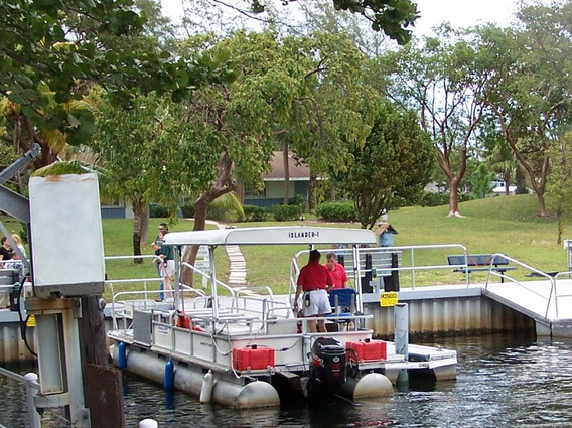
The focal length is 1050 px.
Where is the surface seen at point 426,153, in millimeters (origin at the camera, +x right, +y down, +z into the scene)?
(6740, -2903, 50187)

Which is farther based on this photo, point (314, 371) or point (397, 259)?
point (397, 259)

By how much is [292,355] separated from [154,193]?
14.6 meters

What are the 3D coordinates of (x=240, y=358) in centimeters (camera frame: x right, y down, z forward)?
(-80, 251, 1830)

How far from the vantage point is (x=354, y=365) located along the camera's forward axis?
18.4m

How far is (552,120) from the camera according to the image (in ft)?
189

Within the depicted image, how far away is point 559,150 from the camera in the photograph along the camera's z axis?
46.1 metres

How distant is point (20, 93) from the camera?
8793mm

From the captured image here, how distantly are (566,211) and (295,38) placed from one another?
2604 cm

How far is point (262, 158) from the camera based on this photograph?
32.0 meters

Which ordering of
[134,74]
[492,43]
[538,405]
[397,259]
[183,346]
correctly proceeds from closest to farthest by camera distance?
[134,74]
[538,405]
[183,346]
[397,259]
[492,43]

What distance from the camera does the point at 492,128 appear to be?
5900cm

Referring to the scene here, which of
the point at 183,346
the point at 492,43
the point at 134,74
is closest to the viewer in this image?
the point at 134,74

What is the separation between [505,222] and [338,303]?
37188mm

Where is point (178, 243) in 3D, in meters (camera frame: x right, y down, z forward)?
(-2.01, 0.56, 19.99)

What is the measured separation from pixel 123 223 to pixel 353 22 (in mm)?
17689

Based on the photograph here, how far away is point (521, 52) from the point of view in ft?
183

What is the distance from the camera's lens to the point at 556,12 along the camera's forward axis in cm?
5769

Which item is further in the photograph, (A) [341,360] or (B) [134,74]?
(A) [341,360]

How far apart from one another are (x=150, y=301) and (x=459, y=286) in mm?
10078

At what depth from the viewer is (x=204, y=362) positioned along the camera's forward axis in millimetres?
19502

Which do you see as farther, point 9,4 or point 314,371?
point 314,371

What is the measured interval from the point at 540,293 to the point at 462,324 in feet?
8.07
